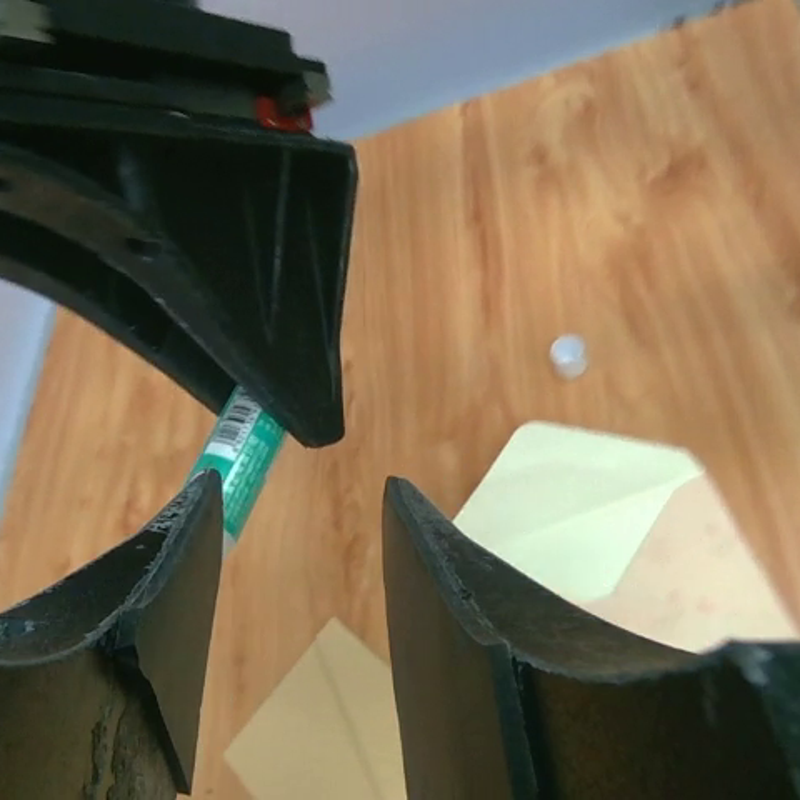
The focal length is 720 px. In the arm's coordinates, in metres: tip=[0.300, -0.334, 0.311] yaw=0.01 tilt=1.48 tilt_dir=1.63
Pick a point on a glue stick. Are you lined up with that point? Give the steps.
Glue stick: pixel (245, 467)
Going straight down, the gripper lands at: (595, 718)
Offset right in the image ≈ -0.029 m
Offset up in the image ≈ 0.021 m
Image right, in the arm's axes = (cos(yaw), sin(yaw)) = (cos(0.01), sin(0.01)) = (1.000, 0.010)
Image up, in the arm's axes = (-sin(yaw), cos(yaw)) = (-0.010, 1.000)
Move = offset right * image right + offset up * image up = -0.029 * (1.000, 0.010) + 0.021 * (-0.010, 1.000) = (-0.029, 0.021) m
Goal = tip + move = (0.300, -0.334) + (-0.029, 0.021) = (0.271, -0.313) m
Length of the move = sqrt((-0.029)^2 + 0.021^2) = 0.036 m
Lined up (within 0.02 m)? 0.036 >= 0.02, so no
